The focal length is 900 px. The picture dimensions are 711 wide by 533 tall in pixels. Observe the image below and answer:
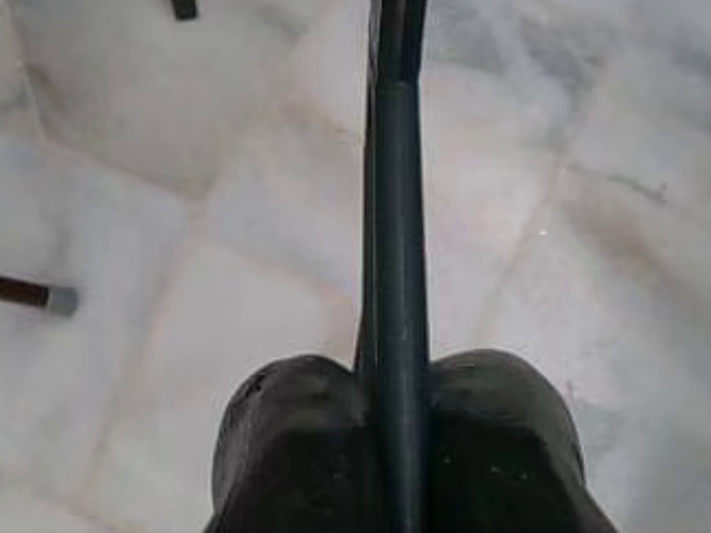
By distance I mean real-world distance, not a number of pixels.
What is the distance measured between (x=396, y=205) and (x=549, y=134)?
2.528 feet

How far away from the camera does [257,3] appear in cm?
89.4

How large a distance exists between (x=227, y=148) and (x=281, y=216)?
3.48 inches

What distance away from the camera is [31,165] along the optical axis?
2.748ft

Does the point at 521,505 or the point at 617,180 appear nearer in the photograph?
the point at 521,505

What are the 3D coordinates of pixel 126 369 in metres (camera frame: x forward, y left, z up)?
(0.758, 0.199, -0.090)

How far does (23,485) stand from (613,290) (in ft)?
1.74

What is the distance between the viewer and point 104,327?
77.4 centimetres

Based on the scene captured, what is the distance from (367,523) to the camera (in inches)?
2.55

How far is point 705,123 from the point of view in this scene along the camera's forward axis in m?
0.84

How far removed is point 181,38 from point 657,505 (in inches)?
24.08

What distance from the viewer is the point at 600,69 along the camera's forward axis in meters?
0.86

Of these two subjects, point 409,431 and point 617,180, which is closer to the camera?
point 409,431

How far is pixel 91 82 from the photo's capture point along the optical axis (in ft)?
2.85

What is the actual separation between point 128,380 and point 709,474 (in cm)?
49.0

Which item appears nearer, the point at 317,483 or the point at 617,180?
the point at 317,483

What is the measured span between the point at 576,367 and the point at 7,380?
1.607 ft

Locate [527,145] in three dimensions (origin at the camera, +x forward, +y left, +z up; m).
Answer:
(0.830, -0.158, 0.109)

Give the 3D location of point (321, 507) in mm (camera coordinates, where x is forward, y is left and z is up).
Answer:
(65, 3, -18)

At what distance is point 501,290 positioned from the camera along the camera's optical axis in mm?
778

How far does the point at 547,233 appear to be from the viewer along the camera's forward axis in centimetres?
79.7
